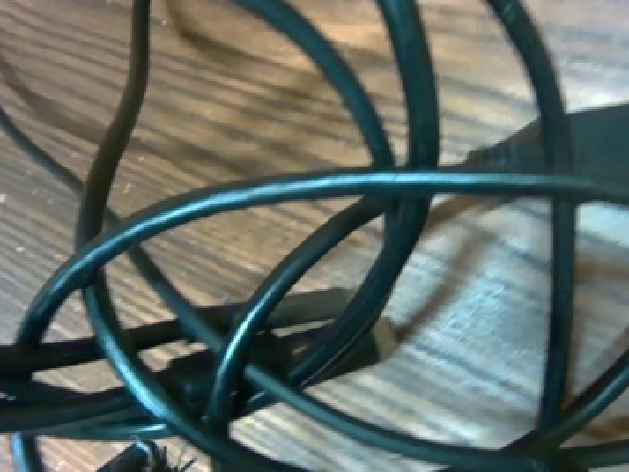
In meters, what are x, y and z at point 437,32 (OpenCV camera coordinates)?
(0.031, -0.051, 0.143)

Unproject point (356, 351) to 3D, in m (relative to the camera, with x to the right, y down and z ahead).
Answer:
(0.010, 0.027, 0.134)

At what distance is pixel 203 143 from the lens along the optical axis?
0.555ft

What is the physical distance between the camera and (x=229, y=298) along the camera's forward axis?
16.0cm

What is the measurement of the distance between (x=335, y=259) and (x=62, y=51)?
0.393ft

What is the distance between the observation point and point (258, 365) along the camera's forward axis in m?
0.108

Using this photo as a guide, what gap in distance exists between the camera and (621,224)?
0.121 metres

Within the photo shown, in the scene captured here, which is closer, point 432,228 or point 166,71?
point 432,228

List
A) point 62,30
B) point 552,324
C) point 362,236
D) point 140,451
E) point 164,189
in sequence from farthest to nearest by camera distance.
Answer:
point 62,30
point 164,189
point 362,236
point 552,324
point 140,451

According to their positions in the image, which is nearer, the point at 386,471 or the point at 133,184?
the point at 386,471

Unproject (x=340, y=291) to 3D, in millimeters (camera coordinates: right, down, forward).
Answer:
(7, 14, 140)

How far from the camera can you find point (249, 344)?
0.104 metres

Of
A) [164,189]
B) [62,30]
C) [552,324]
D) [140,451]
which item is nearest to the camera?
[140,451]

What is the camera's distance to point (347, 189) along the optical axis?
0.288ft

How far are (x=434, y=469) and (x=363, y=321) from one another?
1.96 inches

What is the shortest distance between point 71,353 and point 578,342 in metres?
0.104

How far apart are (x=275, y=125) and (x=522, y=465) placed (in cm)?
10.5

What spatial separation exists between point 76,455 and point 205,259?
2.97 inches

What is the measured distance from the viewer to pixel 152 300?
171 millimetres

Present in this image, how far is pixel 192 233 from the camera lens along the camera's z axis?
167 millimetres

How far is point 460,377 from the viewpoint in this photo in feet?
0.433

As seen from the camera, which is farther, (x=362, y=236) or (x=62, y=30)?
(x=62, y=30)

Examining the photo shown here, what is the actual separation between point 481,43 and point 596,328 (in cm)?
7.3
